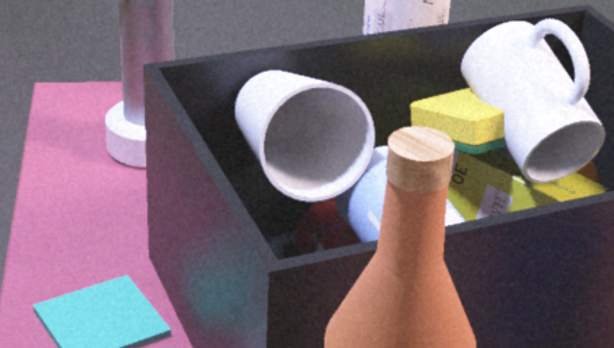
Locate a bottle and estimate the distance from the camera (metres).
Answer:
[405, 285], 0.577 metres

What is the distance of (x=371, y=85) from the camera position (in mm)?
964

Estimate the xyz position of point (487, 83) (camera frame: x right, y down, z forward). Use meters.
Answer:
(0.133, -0.067, 0.903)

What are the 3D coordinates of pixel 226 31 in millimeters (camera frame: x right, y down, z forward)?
(-186, -329, 2858)

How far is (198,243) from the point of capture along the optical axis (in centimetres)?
82.5

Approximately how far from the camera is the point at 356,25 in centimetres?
292.1

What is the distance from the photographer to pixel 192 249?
33.15 inches

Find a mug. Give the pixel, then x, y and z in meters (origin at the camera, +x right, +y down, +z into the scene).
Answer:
[536,98], at (0.164, -0.054, 0.872)

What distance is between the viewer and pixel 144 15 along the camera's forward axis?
1023 millimetres

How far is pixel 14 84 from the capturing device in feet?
8.535

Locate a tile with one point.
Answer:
[100,321]

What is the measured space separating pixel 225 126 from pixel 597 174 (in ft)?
0.994

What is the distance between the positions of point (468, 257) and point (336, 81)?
252mm

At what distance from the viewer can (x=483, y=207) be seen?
92.6 centimetres

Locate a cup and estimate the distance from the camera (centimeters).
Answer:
(306, 133), 92.3 centimeters

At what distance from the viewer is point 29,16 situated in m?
2.876

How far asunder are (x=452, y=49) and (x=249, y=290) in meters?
0.333

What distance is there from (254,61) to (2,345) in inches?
10.63
